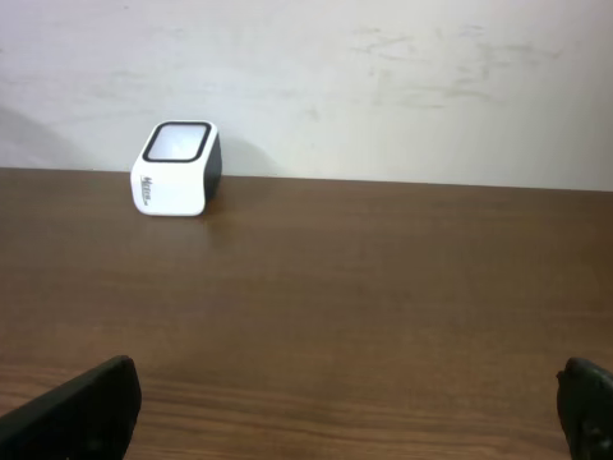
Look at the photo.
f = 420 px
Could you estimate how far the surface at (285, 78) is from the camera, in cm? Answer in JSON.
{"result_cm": 56.7}

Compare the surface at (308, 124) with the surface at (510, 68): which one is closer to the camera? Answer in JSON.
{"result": "surface at (510, 68)"}

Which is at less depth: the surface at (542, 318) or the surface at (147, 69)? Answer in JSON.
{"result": "surface at (542, 318)"}

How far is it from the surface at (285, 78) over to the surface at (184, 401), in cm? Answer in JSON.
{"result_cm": 42.7}

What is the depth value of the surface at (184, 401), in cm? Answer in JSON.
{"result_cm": 29.6}

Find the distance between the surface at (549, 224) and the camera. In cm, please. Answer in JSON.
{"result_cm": 49.5}

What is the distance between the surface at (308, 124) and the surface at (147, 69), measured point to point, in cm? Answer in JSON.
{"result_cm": 23.4}

